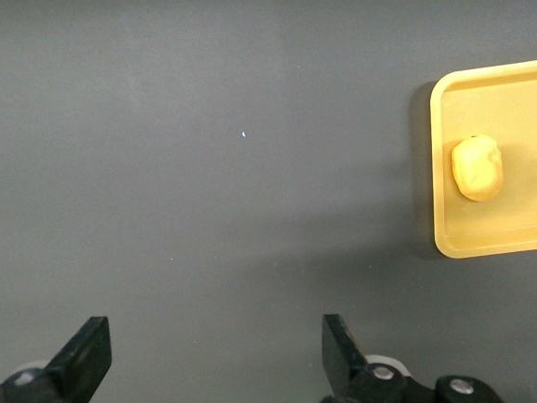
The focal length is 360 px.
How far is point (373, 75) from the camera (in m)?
0.507
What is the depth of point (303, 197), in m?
0.538
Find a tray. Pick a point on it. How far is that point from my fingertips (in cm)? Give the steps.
Where the fingertips would meet: pixel (217, 339), depth ~ 16.4 cm
Tray: pixel (499, 239), depth ~ 52.9 cm
Ahead = object depth - fingertip depth = 52.9 - 16.4 = 36.5 cm
Right of the fingertips ~ 39.3 cm
Down from the fingertips ~ -0.7 cm
Total distance = sqrt(ahead**2 + right**2 + down**2) = sqrt(36.5**2 + 39.3**2 + (-0.7)**2) = 53.6 cm
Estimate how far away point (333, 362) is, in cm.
13.5
